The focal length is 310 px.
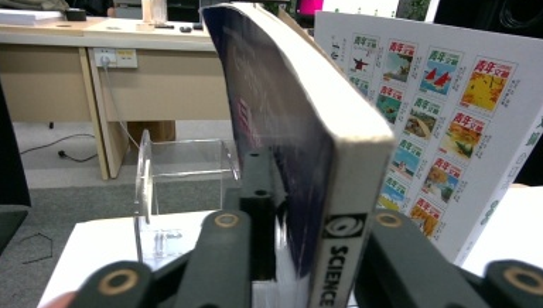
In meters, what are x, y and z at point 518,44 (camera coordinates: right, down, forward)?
(0.144, -0.064, 0.180)

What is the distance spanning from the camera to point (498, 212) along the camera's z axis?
19.03 inches

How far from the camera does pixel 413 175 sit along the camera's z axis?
0.822ft

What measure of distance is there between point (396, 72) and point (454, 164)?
0.08m

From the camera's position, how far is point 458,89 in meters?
0.21

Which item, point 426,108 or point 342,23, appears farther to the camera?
point 342,23

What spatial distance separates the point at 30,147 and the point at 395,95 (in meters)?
2.20

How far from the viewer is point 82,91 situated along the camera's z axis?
1.35 metres

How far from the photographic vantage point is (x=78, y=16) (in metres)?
1.46

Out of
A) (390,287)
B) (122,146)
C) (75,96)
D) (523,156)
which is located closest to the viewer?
(390,287)

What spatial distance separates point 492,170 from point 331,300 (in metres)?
0.19

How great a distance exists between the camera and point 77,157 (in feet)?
5.72

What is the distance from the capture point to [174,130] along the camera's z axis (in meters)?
2.03

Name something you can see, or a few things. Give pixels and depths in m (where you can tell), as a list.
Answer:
- thick dark-covered magazine (287,129)
- white-backed magazine (447,113): 0.221 m
- clear acrylic rack (152,185)

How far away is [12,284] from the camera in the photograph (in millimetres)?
994

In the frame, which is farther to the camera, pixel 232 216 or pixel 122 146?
pixel 122 146

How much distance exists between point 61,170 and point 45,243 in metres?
0.59

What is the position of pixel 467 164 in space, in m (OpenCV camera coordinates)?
(0.135, 0.007, 0.213)
